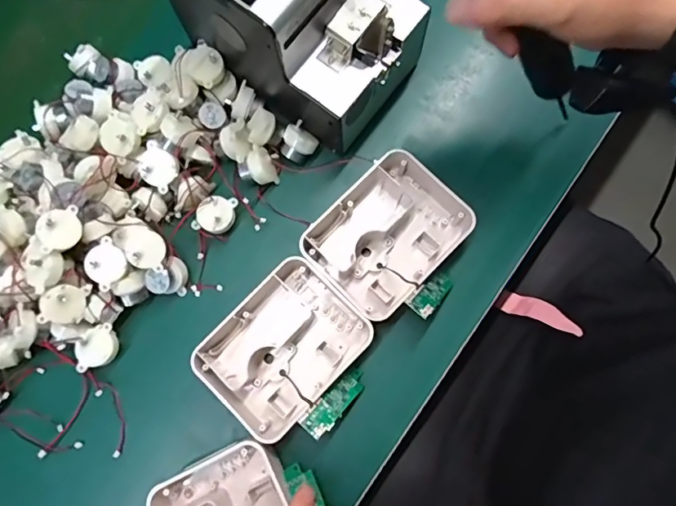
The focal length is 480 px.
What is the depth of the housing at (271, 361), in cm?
41.2
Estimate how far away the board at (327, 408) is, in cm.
40.0
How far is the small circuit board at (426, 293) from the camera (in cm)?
40.8
